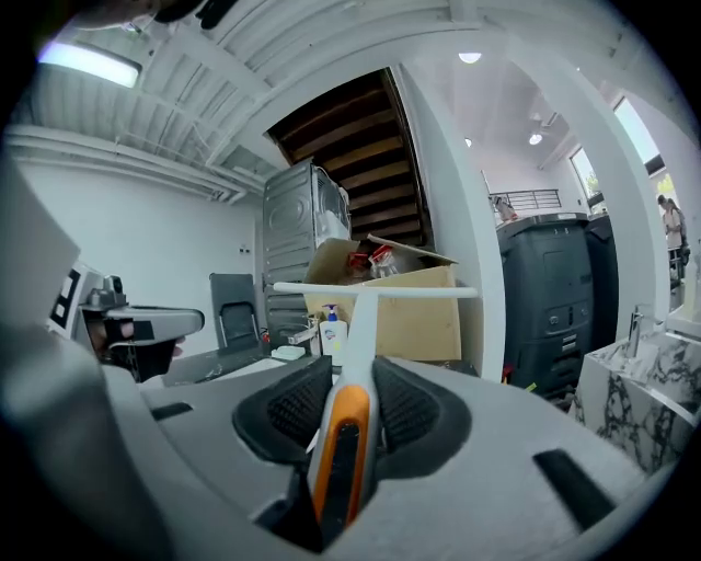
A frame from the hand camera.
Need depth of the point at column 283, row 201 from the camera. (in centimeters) I'd estimate 104.8cm.
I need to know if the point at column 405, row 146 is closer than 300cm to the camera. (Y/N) Y
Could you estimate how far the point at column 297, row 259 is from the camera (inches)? 39.0in, roughly.
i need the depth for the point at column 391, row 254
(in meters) I'd estimate 0.715m.
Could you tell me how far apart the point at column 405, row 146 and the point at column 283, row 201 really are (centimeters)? That's roughly 127.4cm.
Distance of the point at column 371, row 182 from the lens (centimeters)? About 170.9cm.
